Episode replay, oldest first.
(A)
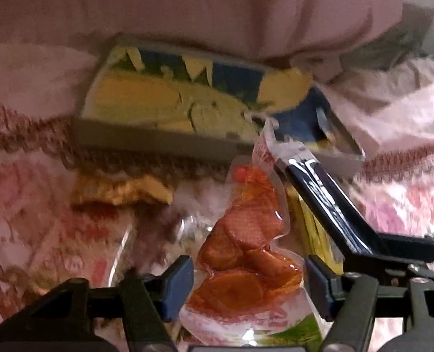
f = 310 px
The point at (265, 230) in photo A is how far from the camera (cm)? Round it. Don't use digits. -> sixteen centimetres
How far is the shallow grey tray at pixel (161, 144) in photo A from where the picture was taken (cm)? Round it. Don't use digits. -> thirty-one centimetres
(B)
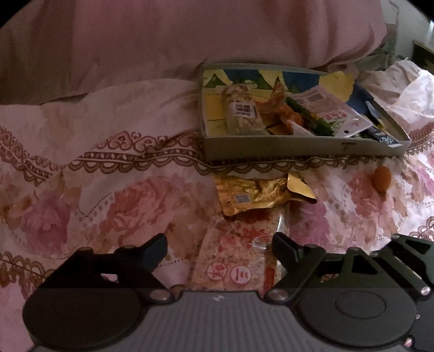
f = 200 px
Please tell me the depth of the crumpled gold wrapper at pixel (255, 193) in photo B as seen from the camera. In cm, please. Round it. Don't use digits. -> eighteen centimetres
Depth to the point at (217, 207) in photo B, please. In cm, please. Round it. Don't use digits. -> nineteen centimetres
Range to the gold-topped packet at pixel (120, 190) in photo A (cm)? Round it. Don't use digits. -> twenty-seven centimetres
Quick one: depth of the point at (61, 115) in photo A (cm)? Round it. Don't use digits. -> thirty-one centimetres
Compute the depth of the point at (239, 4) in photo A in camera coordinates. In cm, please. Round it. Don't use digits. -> fifty-three centimetres
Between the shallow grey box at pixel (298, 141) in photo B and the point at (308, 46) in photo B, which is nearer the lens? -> the shallow grey box at pixel (298, 141) in photo B
